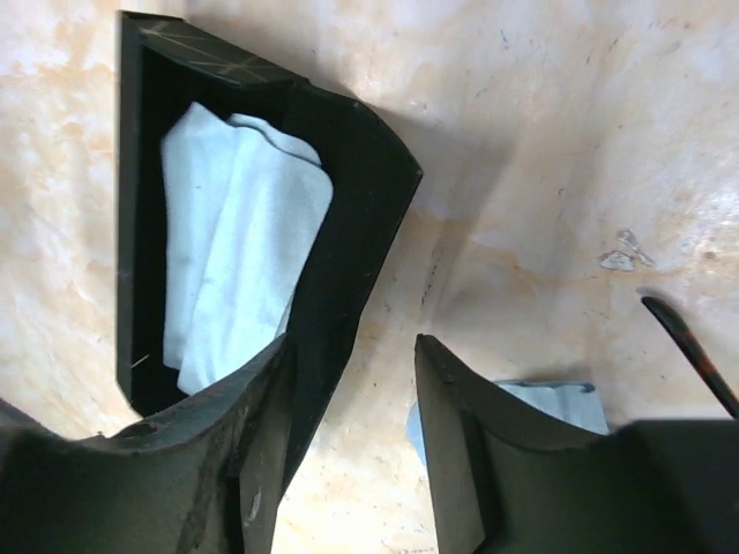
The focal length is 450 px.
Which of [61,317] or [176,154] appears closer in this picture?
[176,154]

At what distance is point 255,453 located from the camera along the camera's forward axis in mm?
94

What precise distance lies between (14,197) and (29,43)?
8.9cm

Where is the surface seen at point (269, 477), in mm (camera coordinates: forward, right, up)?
(107, -24, -47)

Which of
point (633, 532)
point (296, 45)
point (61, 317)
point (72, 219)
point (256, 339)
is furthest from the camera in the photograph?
point (61, 317)

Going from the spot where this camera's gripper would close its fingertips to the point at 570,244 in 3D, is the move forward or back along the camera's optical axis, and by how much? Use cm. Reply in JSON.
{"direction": "back", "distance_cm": 2.4}

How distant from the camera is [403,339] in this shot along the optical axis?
16.4 centimetres

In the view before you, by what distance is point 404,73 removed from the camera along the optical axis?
0.13 metres

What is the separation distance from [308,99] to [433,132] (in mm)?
38

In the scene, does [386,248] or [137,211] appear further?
[137,211]

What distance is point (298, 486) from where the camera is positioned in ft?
0.76

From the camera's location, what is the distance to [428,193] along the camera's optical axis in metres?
0.14

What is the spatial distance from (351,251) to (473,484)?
0.08 m

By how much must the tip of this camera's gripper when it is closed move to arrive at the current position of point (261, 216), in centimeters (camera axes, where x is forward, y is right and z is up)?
(0.6, -3.3, 4.2)

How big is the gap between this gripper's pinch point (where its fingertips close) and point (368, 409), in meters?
0.05

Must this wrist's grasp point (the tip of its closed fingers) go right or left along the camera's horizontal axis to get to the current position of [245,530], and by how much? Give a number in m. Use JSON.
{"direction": "left", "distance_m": 0.020}

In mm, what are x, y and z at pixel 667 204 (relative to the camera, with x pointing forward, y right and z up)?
(111, 74, 19)

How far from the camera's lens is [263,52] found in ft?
0.47

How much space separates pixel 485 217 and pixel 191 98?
0.329ft

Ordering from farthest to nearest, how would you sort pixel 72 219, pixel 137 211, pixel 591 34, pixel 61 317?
1. pixel 61 317
2. pixel 72 219
3. pixel 137 211
4. pixel 591 34

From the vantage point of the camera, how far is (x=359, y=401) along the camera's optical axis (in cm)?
18.6

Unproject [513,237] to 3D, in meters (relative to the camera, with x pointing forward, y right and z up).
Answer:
(0.131, 0.042, 0.013)

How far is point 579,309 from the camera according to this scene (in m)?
0.13

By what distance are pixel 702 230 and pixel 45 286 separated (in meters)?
0.31

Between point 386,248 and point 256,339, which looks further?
point 256,339

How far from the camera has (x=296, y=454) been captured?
6.31 inches

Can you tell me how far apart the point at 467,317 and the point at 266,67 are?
3.89 inches
